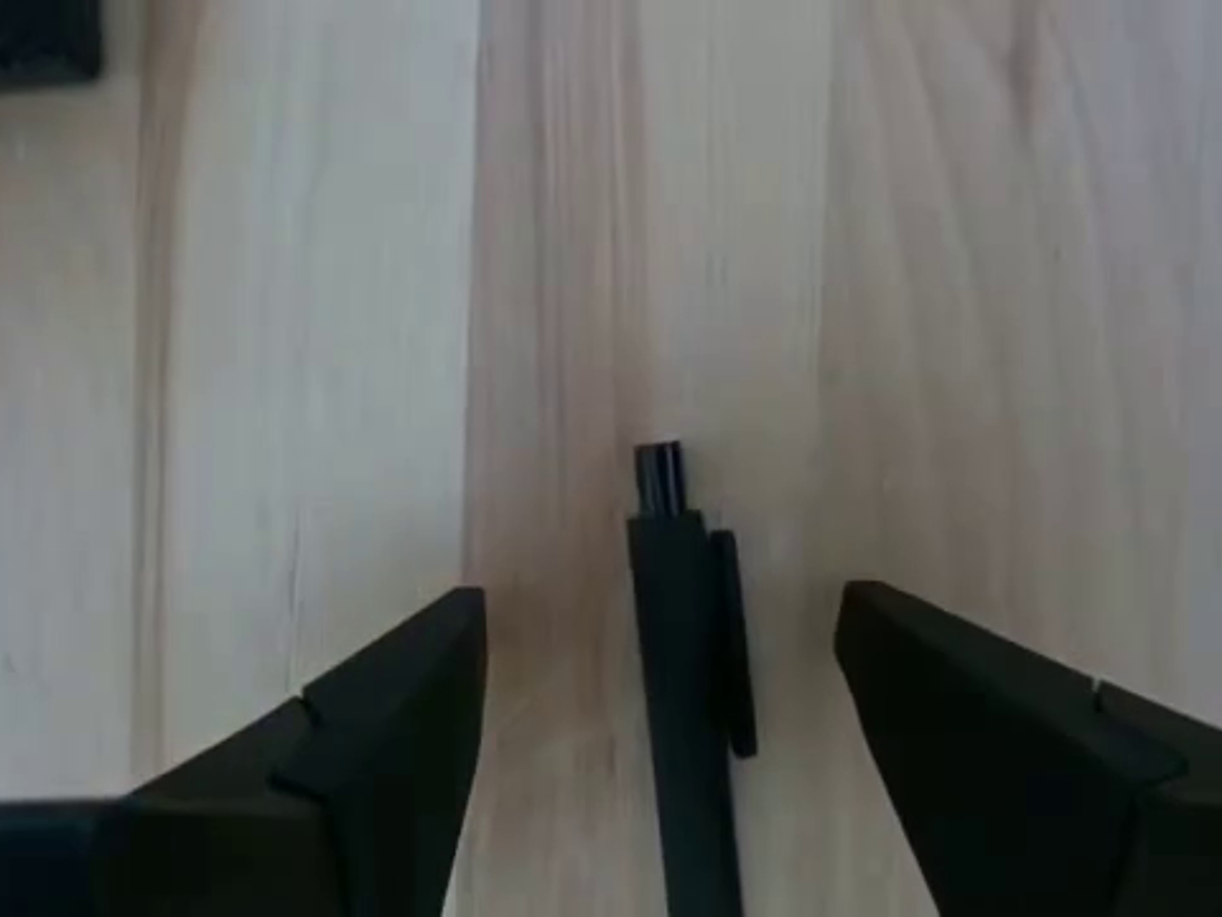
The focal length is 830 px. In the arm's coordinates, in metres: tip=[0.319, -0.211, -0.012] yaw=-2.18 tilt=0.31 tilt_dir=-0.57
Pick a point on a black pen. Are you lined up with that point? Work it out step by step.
Black pen: pixel (686, 689)
Where the gripper would land: (661, 611)
Gap right in the picture ≈ 0.003 m
Gap up in the picture ≈ -0.010 m
Picture right, in the arm's axes = (cos(yaw), sin(yaw)) = (cos(-2.18), sin(-2.18)) = (-0.572, -0.820)
Picture up, in the arm's axes = (-sin(yaw), cos(yaw)) = (0.820, -0.572)
Move = gap right * picture right + gap up * picture up = 0.003 * (-0.572, -0.820) + (-0.010) * (0.820, -0.572) = (-0.010, 0.003) m
New position = tip + move = (0.319, -0.211) + (-0.010, 0.003) = (0.309, -0.208) m
Length of the move = sqrt((-0.010)^2 + 0.003^2) = 0.010 m
Lined up (within 0.02 m)? 0.010 < 0.02, so yes
